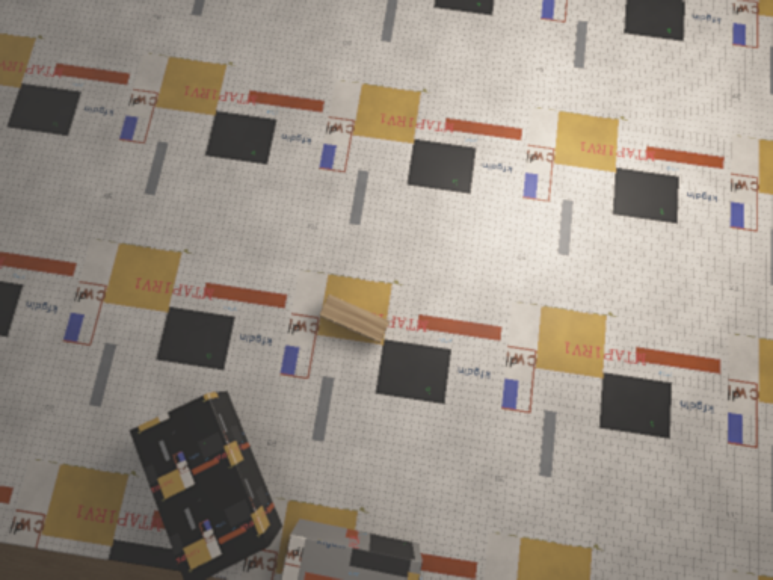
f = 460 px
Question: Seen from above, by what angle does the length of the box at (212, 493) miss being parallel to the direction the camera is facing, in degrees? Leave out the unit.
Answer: 28

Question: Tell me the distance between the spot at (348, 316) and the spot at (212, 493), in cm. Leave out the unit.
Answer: 23.0

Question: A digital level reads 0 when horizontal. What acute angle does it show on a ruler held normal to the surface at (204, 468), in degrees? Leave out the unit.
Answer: 90

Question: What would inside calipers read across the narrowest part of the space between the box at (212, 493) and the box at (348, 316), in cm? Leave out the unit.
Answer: 14.1

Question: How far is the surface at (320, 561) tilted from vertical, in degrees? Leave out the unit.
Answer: 90

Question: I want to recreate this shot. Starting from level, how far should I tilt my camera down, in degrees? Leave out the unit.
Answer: 80

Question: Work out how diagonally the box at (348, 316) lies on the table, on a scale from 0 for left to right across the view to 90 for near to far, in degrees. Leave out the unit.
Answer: 24

